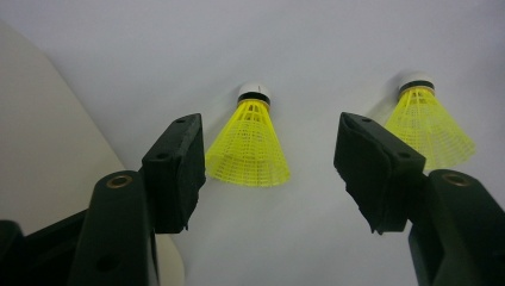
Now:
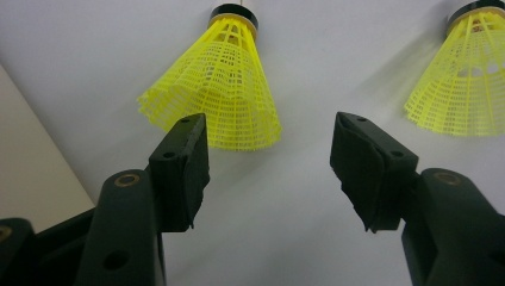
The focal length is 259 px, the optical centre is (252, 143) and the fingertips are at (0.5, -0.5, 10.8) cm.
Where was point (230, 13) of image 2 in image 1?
[252, 98]
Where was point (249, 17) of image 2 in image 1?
[264, 99]
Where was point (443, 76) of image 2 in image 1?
[399, 128]
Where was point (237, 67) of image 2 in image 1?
[259, 137]
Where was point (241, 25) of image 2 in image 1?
[260, 105]
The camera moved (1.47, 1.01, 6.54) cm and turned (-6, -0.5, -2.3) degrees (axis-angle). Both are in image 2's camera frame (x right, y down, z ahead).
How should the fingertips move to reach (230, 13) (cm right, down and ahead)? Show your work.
Match in image 1: (252, 98)
Lens distortion: small
Without the rotation = (252, 98) rotated by (6, 0.5, 2.3) degrees = (257, 70)
Shift in y = 70 - 13 = 57 px
Pixels from centre = 70 - 143 = -73 px
Depth = (focal length * move down - pixels from centre * move ahead) / shift = (259 * 1.01 - (-73) * 6.54) / 57 = (261.59 - (-477.42)) / 57 = 739.01 / 57 = 13.0 cm
Right of the camera = (x - centre x) * depth / focal length = (230 - 252) * 13.0 / 259 = -1.1 cm
Down from the camera = (y - centre y) * depth / focal length = (13 - 143) * 13.0 / 259 = -6.5 cm
Offset = (right, down, depth) - fingertips = (-1.1, -6.5, 13.0) - (0.5, -0.5, 10.8) = (-1.6, -6.0, 2.2) cm
Would the fingertips close on that exact spot? no
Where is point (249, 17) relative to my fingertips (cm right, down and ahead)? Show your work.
Match in image 1: (264, 99)
Lens distortion: small
Without the rotation = (264, 99) rotated by (6, 0.5, 2.3) degrees = (269, 71)
Shift in y = 71 - 17 = 54 px
Pixels from centre = 71 - 143 = -72 px
Depth = (focal length * move down - pixels from centre * move ahead) / shift = (259 * 1.01 - (-72) * 6.54) / 54 = (261.59 - (-470.88)) / 54 = 732.47 / 54 = 13.6 cm
Right of the camera = (x - centre x) * depth / focal length = (249 - 252) * 13.6 / 259 = -0.2 cm
Down from the camera = (y - centre y) * depth / focal length = (17 - 143) * 13.6 / 259 = -6.6 cm
Offset = (right, down, depth) - fingertips = (-0.2, -6.6, 13.6) - (0.5, -0.5, 10.8) = (-0.7, -6.1, 2.8) cm
Would the fingertips close on that exact spot? no
